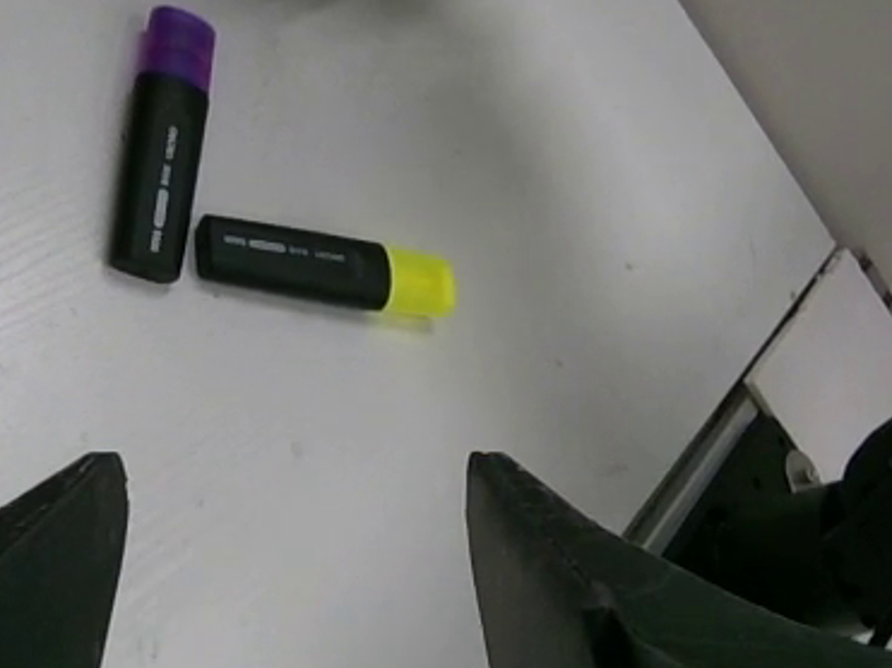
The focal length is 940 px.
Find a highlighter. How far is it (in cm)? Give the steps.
Position in the image: (263, 258)
Endpoints: (320, 300), (331, 236)
Span in pixels = √((331 - 320)² + (300 - 236)²) = 65 px
Actual span ≈ 2.4 cm
Depth = focal length × actual span / span in pixels = 940 × 2.4 / 65 = 34.7 cm
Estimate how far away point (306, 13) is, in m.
0.402
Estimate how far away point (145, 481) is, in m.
0.287
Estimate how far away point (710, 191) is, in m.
0.546
